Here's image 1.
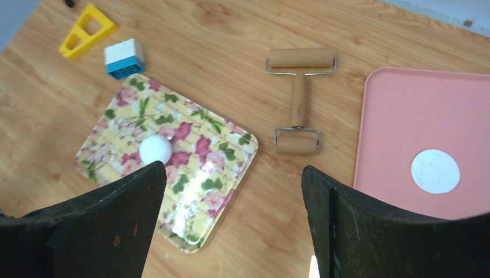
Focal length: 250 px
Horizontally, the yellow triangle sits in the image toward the left.
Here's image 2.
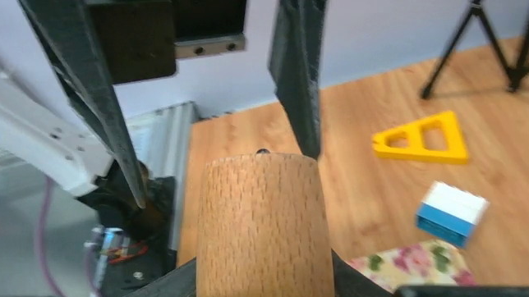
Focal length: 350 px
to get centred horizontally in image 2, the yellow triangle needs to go left.
